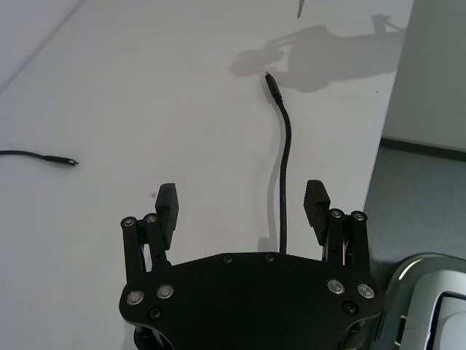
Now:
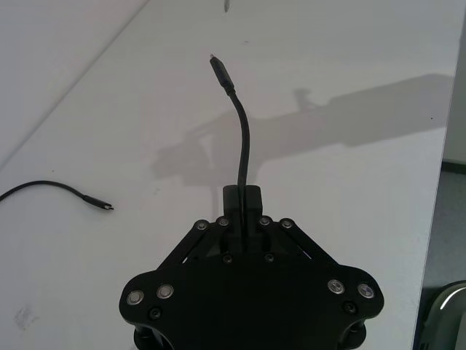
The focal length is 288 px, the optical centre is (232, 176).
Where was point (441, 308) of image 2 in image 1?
[400, 279]
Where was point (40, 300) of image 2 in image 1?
out of view
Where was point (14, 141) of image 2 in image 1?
out of view
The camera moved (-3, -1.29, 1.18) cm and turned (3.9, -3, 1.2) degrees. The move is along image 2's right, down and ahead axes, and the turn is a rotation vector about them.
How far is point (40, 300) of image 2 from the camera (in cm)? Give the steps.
Match in image 1: out of view, so can't triangulate
Depth by eye ~ 26.7 cm
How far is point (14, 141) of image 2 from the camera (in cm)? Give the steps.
Match in image 1: out of view, so can't triangulate
Depth by eye ~ 41.6 cm
